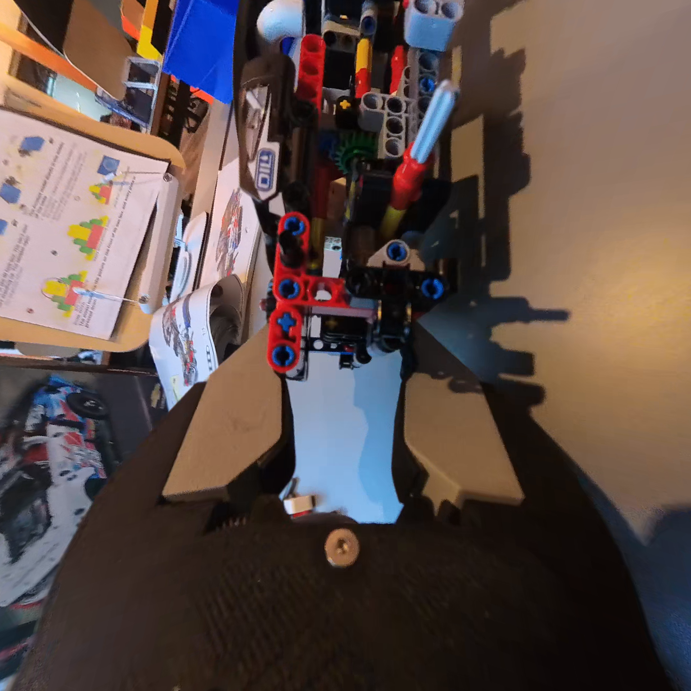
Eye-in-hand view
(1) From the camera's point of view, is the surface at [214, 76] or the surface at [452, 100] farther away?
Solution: the surface at [214, 76]
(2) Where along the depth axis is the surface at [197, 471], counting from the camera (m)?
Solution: roughly 0.066 meters
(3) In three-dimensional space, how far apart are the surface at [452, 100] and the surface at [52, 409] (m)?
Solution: roughly 0.590 meters
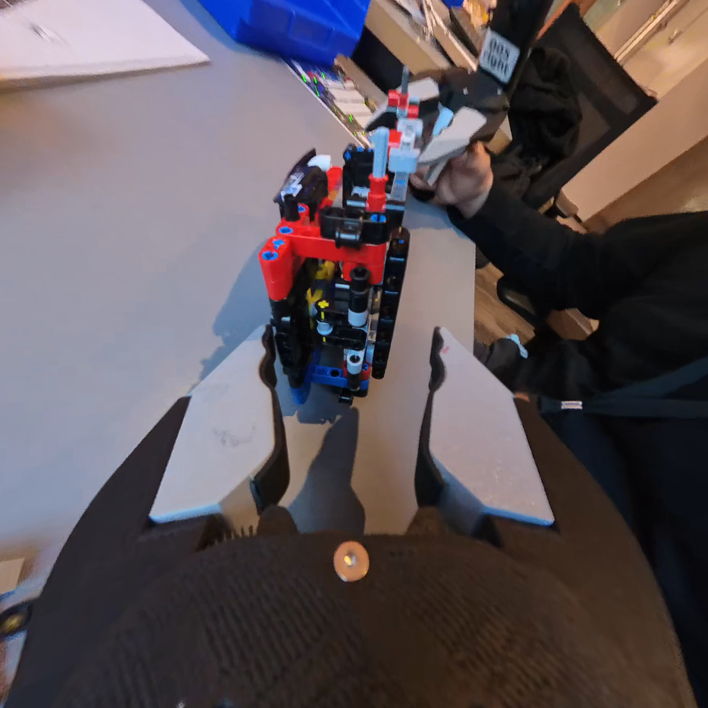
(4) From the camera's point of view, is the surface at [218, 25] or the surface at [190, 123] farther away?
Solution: the surface at [218, 25]
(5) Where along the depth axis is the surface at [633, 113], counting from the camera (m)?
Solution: roughly 1.016 meters
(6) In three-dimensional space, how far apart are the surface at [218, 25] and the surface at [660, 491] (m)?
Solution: roughly 0.616 meters
